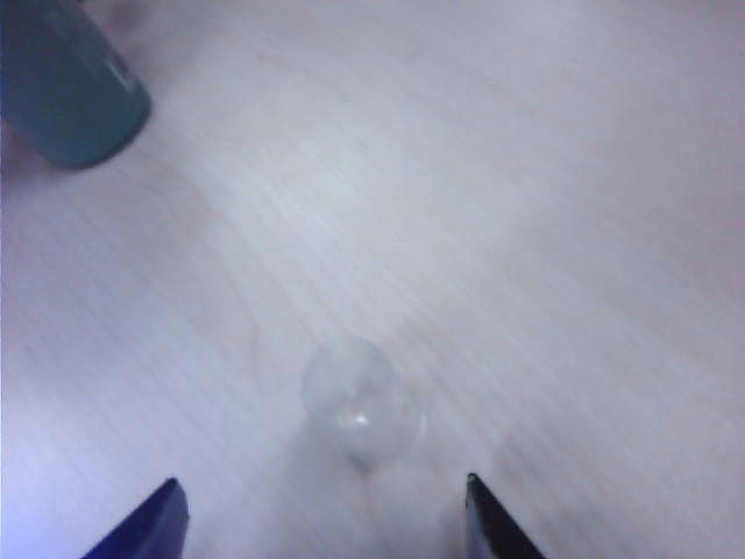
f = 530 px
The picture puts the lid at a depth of thirteen centimetres.
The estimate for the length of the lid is three centimetres.
